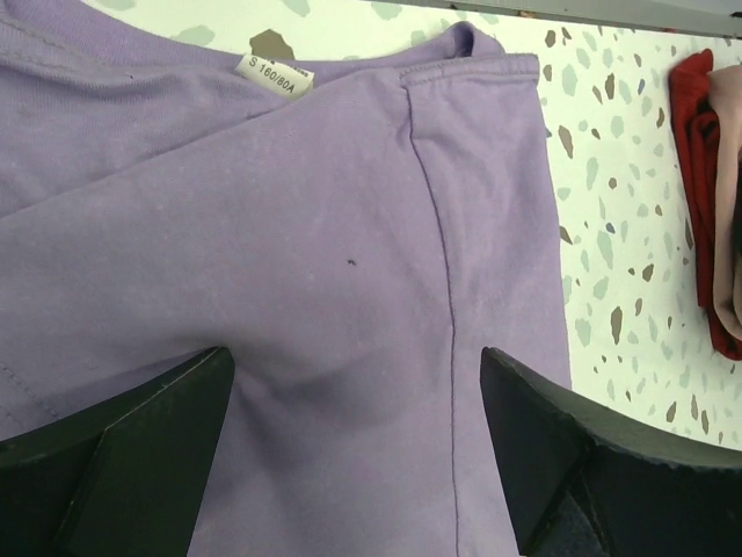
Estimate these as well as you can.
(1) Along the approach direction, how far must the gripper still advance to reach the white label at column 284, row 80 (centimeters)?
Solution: Approx. 8.5 cm
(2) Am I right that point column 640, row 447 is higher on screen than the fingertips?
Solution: No
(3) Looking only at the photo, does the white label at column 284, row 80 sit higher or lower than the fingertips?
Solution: Higher
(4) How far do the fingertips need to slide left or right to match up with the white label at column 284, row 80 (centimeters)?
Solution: Left 2.6 cm
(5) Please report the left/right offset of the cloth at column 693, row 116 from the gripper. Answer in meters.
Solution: Right 0.262 m
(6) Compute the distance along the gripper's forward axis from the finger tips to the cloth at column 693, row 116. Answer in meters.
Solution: Approx. 0.254 m
